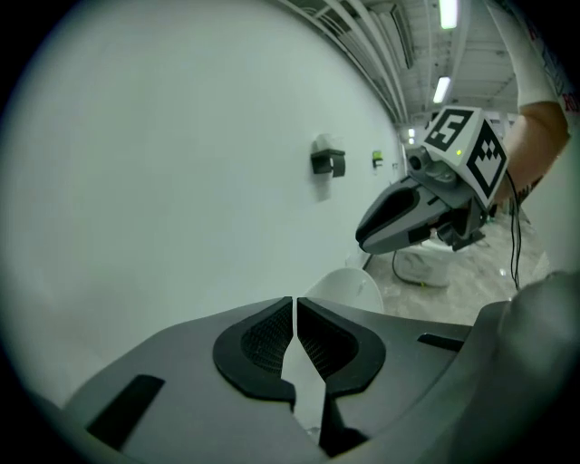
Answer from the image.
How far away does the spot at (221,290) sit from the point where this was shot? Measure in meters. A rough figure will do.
0.39 m
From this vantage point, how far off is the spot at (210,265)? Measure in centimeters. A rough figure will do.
36 cm
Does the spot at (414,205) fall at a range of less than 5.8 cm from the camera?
No
